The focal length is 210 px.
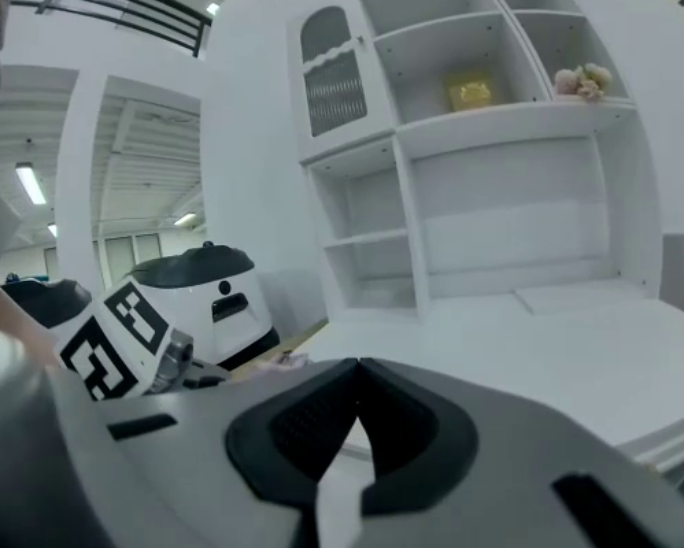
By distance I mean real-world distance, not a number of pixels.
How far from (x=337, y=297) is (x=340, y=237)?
0.677 feet

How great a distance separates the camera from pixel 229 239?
1.23 m

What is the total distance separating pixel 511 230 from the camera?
0.54m

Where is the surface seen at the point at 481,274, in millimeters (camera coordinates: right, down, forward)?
(469, 9, 613)

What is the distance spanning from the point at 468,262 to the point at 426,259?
0.14 m

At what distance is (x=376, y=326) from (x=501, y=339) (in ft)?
1.02

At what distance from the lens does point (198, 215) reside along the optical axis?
4.17m

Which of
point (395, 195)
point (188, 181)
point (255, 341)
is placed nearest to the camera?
point (395, 195)

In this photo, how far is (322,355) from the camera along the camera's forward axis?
464mm

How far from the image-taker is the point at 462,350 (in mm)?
369

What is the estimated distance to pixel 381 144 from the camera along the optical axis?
18.11 inches

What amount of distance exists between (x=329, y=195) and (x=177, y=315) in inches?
25.30

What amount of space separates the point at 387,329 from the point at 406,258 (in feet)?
0.99

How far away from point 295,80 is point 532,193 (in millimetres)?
853

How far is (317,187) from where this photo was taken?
0.59 metres

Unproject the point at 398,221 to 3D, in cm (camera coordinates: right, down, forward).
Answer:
(20.2, -18.9, 71.2)

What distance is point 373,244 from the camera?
2.529 ft

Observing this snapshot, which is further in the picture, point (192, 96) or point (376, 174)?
point (192, 96)

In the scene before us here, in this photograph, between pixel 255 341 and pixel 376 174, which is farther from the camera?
pixel 255 341

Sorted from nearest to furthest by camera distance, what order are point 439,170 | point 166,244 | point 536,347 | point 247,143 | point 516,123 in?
point 536,347, point 516,123, point 439,170, point 247,143, point 166,244

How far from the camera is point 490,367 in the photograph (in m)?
0.29

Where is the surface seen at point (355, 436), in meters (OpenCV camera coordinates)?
(0.015, 0.214, 0.237)

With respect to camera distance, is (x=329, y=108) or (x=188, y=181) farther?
(x=188, y=181)
